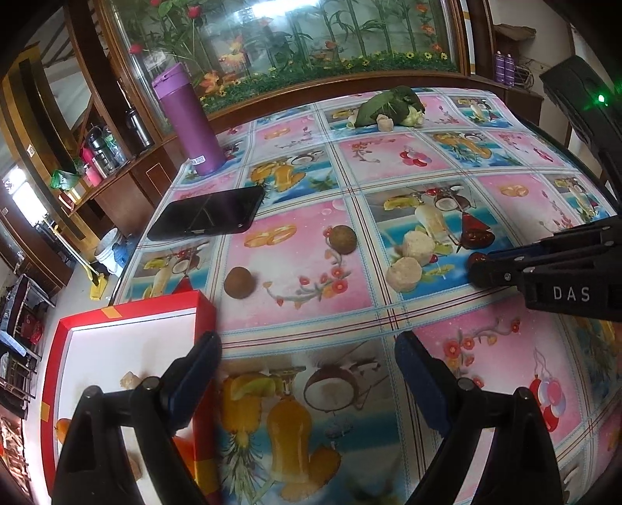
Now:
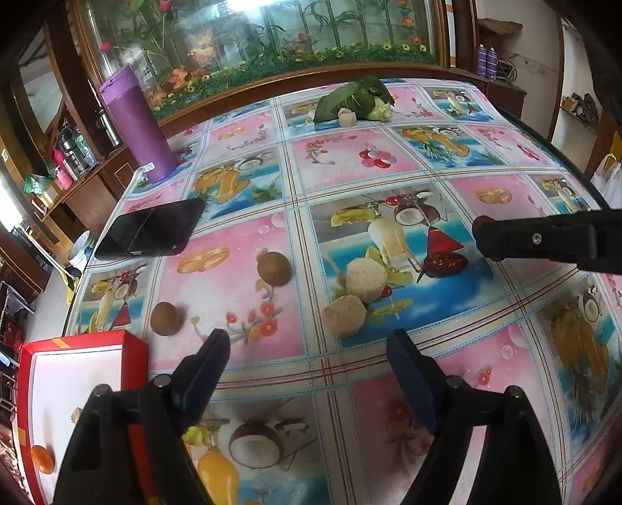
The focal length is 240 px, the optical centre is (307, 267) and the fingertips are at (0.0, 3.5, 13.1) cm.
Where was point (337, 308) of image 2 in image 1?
[399, 267]
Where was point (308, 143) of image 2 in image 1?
[353, 144]
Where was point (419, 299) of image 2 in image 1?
[459, 265]
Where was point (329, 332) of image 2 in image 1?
[391, 288]
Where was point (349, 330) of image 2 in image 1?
[408, 286]
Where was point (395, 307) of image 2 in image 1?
[442, 270]
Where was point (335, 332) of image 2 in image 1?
[397, 288]
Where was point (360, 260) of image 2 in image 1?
[413, 232]
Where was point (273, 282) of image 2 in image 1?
[342, 250]
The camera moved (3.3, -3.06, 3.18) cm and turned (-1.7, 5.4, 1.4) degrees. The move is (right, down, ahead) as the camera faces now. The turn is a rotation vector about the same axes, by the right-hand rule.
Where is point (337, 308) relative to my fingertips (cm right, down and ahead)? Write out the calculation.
In image 1: (399, 267)
Lens distortion: small
Without the rotation = (399, 267) rotated by (1.7, -5.4, -1.4) degrees = (374, 258)
Parallax in y = 258 - 308 = -50 px
Pixels from centre = 258 - 267 = -9 px
Depth = (focal length × move down - pixels from centre × move ahead) / parallax = (240 × (-3.06) - (-9) × 3.18) / (-50) = (-734.4 - (-28.62)) / (-50) = -705.78 / (-50) = 14.1 cm
Right of the camera = (x - centre x) × depth / focal length = (337 - 307) × 14.1 / 240 = 1.8 cm
Down from the camera = (y - centre y) × depth / focal length = (308 - 267) × 14.1 / 240 = 2.4 cm
From the fingertips = (right, down, depth) - fingertips = (1.8, 2.4, 14.1) - (0.0, 3.5, 13.1) = (1.8, -1.1, 1.0) cm
Is that point where the fingertips would close? maybe
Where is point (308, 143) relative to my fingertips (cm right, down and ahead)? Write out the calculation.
In image 1: (353, 144)
Lens distortion: too large to triangulate
Depth ≈ 28.9 cm
Right of the camera ≈ 0.1 cm
Down from the camera ≈ -16.6 cm
From the fingertips = (right, down, depth) - fingertips = (0.1, -16.6, 28.9) - (0.0, 3.5, 13.1) = (0.1, -20.1, 15.8) cm
Is that point where the fingertips would close? no
